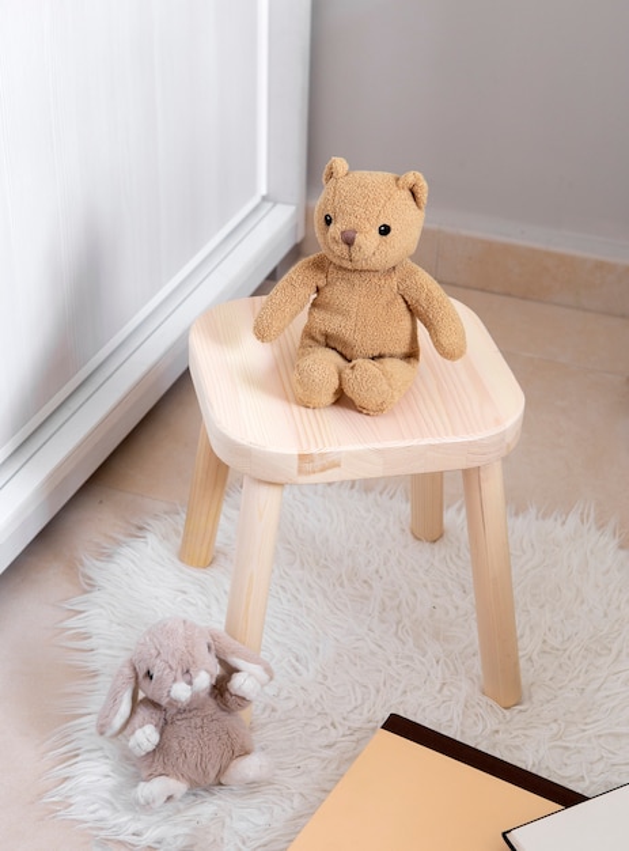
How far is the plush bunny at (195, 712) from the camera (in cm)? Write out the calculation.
Edges: (169, 619), (169, 801)
Real size ≈ 16.9 cm
Size in the image = 801 - 619 = 182 px
Focal length ≈ 1090 px
Distance from the camera = focal length · real size / size in the image = 1090 · 16.9 / 182 = 101.2 cm
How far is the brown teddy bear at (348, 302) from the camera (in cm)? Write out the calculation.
Edges: (362, 170), (364, 414)
Real size ≈ 22.8 cm
Size in the image = √((364 - 362)² + (414 - 170)²) = 244 px
Distance from the camera = focal length · real size / size in the image = 1090 · 22.8 / 244 = 101.9 cm
